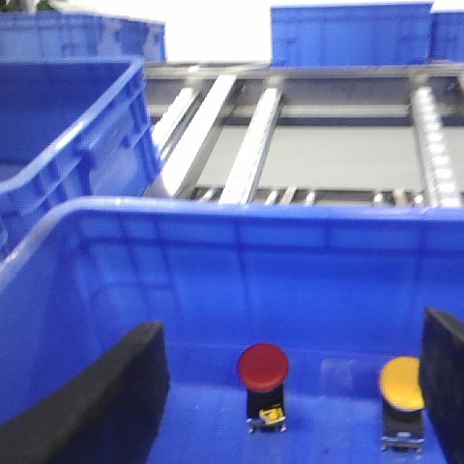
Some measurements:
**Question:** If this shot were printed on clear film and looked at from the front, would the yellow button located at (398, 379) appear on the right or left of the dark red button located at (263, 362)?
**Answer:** Right.

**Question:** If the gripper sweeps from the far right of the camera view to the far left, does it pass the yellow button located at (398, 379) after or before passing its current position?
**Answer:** Before.

